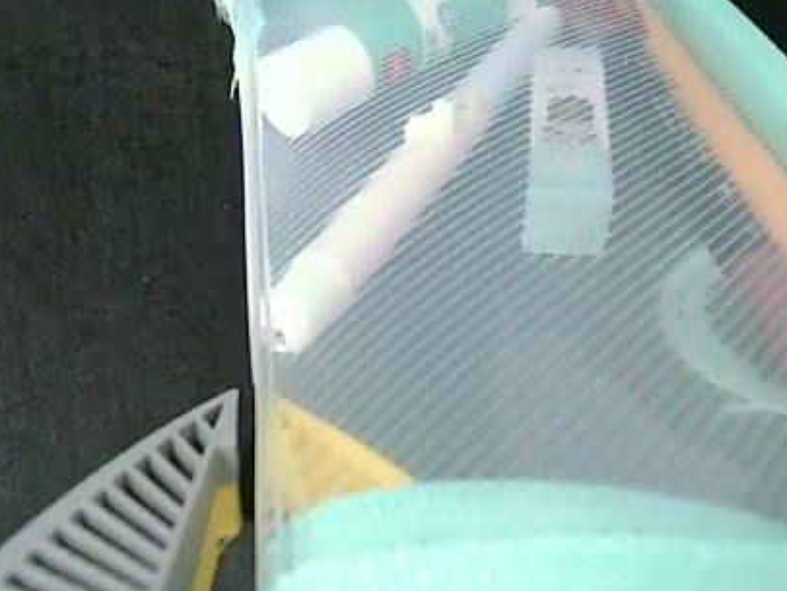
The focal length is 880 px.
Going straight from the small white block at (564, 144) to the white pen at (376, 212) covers 2.1 in.
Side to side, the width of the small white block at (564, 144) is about 0.8 in.
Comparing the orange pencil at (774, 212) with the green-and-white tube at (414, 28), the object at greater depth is the green-and-white tube.
